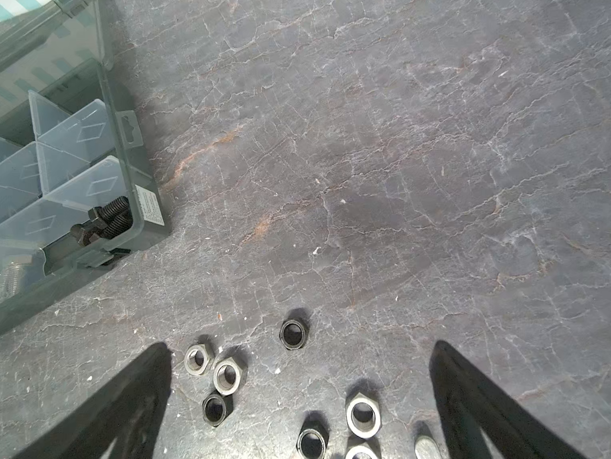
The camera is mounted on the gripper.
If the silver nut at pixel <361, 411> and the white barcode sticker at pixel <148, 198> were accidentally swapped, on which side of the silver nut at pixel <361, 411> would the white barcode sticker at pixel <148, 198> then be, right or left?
Right.

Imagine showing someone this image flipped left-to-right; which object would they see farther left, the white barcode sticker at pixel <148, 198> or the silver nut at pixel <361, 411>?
The silver nut.

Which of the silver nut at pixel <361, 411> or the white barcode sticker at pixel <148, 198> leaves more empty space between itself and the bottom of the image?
The white barcode sticker.

